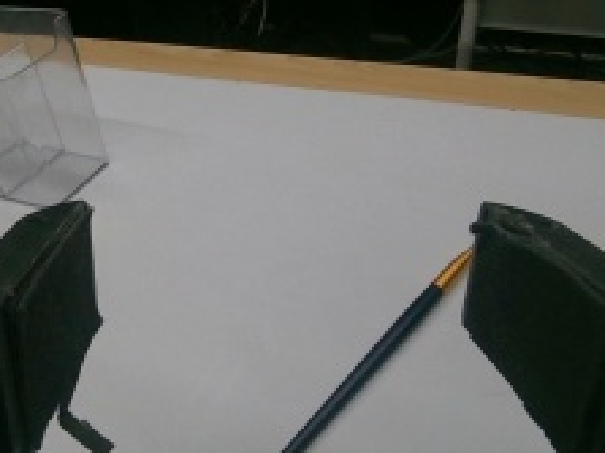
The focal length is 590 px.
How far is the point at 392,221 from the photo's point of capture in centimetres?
31.7

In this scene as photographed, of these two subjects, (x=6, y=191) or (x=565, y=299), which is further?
(x=6, y=191)

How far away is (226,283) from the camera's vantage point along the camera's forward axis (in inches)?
11.22

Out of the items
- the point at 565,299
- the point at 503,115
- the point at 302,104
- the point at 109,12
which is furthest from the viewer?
the point at 109,12

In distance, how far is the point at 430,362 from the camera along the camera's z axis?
24.5 centimetres

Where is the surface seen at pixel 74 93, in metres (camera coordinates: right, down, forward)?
(-0.135, -0.079, 0.335)

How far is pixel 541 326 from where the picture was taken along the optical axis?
0.09 m

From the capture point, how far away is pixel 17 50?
0.34 metres

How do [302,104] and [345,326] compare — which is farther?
[302,104]

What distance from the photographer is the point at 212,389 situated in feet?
0.78

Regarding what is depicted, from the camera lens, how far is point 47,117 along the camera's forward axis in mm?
323

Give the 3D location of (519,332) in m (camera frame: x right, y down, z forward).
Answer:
(0.032, 0.016, 0.092)

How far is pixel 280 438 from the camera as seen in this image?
220 millimetres

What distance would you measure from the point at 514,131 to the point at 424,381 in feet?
0.65

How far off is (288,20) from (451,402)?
1753 mm

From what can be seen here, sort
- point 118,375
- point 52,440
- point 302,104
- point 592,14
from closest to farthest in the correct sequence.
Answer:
point 52,440, point 118,375, point 302,104, point 592,14

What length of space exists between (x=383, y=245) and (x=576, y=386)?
0.731 ft

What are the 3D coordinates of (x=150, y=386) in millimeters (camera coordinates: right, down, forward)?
(-63, 67, 239)

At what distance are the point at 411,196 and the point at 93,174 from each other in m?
0.20

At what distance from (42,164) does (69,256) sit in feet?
0.90

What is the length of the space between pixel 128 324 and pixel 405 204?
15.8 centimetres

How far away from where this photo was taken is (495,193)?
0.33m

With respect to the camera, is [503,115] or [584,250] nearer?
[584,250]
